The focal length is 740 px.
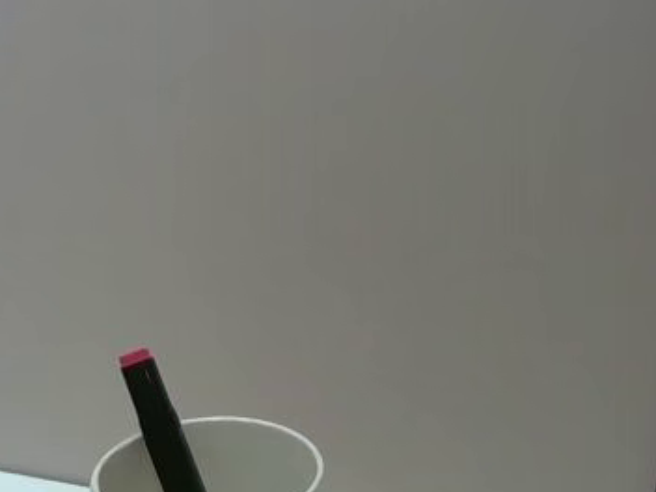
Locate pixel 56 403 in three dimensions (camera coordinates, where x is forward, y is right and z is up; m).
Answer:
(0.462, -0.173, -0.101)

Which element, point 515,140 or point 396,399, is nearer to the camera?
point 515,140

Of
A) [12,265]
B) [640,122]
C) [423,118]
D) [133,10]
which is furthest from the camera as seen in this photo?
[12,265]

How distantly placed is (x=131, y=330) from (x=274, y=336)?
0.090 meters

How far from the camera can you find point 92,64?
0.394 metres

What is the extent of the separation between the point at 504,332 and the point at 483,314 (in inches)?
0.55

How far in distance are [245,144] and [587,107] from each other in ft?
0.541

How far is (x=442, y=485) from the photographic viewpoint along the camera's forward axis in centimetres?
39.4

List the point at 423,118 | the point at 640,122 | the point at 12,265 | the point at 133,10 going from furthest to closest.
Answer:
the point at 12,265 > the point at 133,10 > the point at 423,118 > the point at 640,122

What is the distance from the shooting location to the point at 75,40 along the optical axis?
394mm

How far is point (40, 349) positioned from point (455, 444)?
26.1cm

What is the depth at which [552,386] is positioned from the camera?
0.361 metres

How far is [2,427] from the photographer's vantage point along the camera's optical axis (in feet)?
1.576

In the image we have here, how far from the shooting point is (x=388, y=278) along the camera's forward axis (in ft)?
1.226

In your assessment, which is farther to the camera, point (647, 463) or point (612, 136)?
point (647, 463)

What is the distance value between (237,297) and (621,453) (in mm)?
217

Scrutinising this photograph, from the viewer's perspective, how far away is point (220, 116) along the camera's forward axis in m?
0.380

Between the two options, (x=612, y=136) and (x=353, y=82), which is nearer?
(x=612, y=136)

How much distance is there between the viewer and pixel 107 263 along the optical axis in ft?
1.389

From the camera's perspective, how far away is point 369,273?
1.235 ft

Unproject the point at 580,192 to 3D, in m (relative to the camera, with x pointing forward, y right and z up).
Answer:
(0.335, 0.115, 0.024)

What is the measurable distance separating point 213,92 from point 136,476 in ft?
0.625

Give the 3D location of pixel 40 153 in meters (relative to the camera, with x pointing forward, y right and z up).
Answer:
(0.418, -0.160, 0.051)
